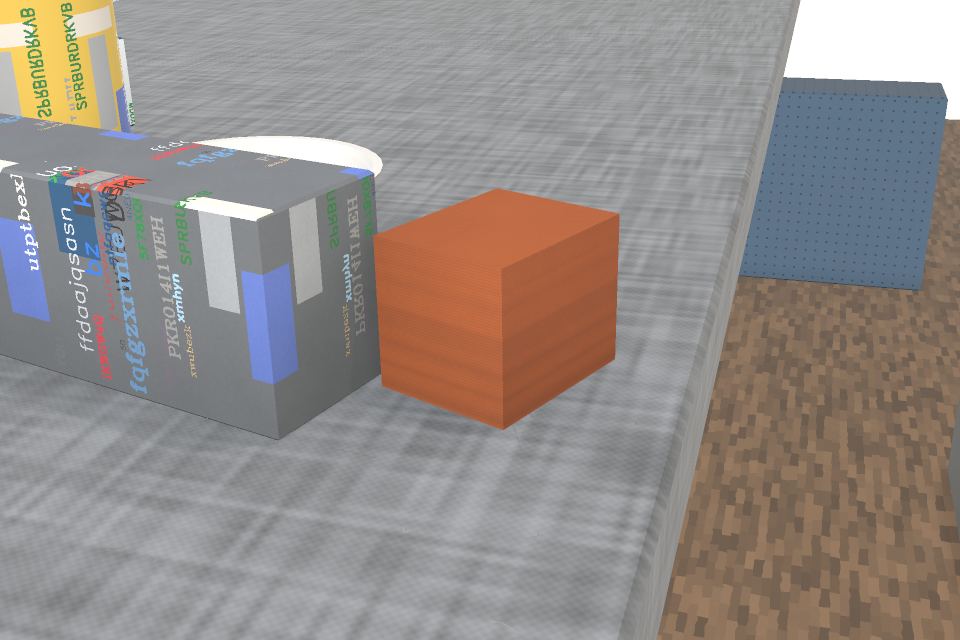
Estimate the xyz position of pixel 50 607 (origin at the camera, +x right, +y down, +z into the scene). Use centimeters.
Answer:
(-6.9, 4.6, 18.2)

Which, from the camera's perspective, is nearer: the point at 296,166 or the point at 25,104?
the point at 296,166

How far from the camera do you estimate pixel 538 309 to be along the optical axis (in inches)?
9.19

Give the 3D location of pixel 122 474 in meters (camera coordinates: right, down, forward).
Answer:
(-0.069, 0.030, 0.220)

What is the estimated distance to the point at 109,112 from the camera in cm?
37.3

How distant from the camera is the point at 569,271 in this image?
0.786 feet

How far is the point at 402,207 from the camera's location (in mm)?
375

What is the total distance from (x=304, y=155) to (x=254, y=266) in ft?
0.552

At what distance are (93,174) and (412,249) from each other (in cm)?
7.0

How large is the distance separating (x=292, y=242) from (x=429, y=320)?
0.111ft

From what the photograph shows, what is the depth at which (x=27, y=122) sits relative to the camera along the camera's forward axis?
287 mm

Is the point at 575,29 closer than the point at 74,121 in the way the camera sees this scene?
No

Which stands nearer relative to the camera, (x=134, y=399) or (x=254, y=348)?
(x=254, y=348)

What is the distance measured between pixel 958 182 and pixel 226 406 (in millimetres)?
3753

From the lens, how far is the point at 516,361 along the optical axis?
0.232 metres

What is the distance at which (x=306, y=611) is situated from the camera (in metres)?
0.180

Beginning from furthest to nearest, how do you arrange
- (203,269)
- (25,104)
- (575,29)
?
1. (575,29)
2. (25,104)
3. (203,269)

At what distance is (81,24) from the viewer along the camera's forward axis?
13.97 inches

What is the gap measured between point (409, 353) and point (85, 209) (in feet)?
0.242

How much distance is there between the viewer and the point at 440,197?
385mm

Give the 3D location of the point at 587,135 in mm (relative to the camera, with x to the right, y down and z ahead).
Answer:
(43, -75, 460)

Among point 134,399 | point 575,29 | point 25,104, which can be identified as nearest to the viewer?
point 134,399

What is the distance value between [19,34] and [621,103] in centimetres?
26.6
